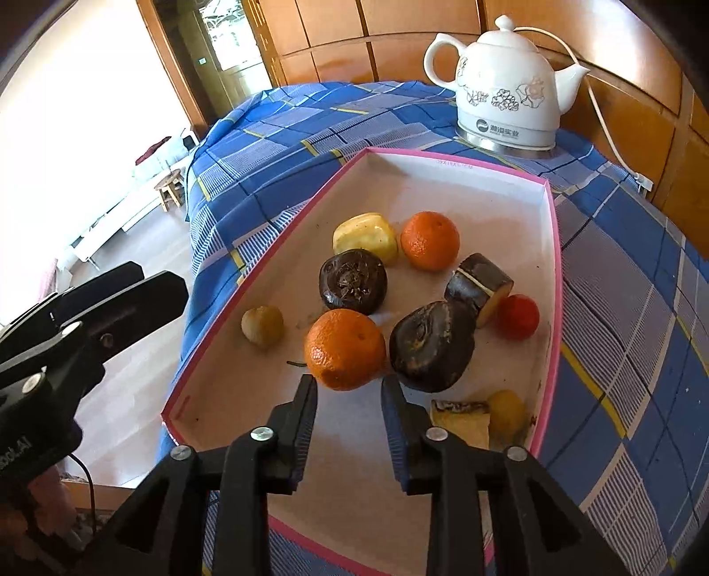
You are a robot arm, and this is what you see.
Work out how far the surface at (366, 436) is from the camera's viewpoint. 0.132 metres.
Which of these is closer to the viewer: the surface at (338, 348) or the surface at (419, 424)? The surface at (419, 424).
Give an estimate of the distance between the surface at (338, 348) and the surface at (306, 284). 0.084 metres.
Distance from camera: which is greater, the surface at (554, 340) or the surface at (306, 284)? The surface at (306, 284).
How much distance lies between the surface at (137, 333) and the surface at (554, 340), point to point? 0.183 metres.
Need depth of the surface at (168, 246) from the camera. 1.351 metres.
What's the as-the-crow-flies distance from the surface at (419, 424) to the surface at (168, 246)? 1.738 metres.
